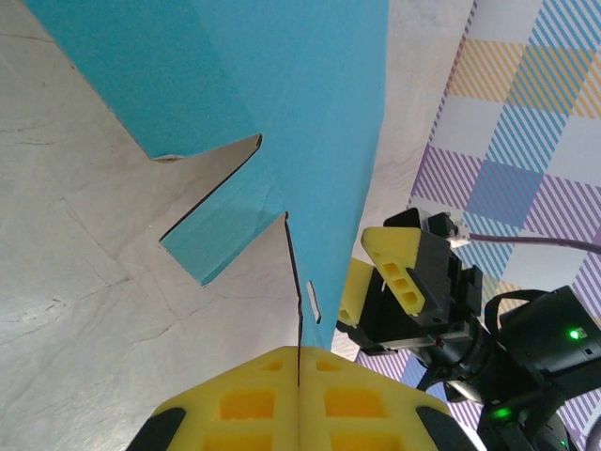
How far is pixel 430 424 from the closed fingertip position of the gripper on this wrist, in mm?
41

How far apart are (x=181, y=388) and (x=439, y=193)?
52.1 centimetres

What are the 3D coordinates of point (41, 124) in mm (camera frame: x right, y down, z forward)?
(-96, -39, 138)

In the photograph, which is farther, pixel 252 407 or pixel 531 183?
pixel 531 183

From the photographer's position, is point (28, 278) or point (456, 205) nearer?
point (28, 278)

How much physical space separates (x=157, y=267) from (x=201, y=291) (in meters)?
0.05

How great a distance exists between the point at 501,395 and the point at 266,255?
0.22 metres

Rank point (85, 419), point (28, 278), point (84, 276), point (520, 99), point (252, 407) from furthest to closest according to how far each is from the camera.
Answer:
point (520, 99) > point (85, 419) > point (84, 276) > point (28, 278) > point (252, 407)

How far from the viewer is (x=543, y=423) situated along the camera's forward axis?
274 mm

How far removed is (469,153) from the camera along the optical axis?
1.974 ft

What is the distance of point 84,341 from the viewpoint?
0.19 meters

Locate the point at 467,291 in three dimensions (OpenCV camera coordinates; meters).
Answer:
(0.123, 0.047, 0.263)

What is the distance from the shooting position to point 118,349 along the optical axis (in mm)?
206

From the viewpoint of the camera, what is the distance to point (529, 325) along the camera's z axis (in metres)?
0.28

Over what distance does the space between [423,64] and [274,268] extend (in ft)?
1.01

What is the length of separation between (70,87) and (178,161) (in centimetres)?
6.3

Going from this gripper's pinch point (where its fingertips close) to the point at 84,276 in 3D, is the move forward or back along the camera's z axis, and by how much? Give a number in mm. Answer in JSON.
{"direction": "forward", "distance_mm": 81}

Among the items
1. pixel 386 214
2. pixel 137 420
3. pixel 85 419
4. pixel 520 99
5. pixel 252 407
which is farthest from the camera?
pixel 520 99

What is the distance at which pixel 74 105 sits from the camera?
145mm

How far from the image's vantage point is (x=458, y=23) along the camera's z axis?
485mm

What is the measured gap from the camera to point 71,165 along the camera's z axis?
0.15 meters

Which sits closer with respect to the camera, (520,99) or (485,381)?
(485,381)

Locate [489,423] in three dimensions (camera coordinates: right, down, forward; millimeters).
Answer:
(154, 155, 289)

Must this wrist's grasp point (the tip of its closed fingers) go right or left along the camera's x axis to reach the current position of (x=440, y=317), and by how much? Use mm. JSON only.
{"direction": "right", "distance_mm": 96}

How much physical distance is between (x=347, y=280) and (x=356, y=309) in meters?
0.02

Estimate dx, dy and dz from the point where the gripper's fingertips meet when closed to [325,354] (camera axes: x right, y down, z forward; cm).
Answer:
(0.6, -0.6, -1.0)

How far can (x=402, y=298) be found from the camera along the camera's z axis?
247 millimetres
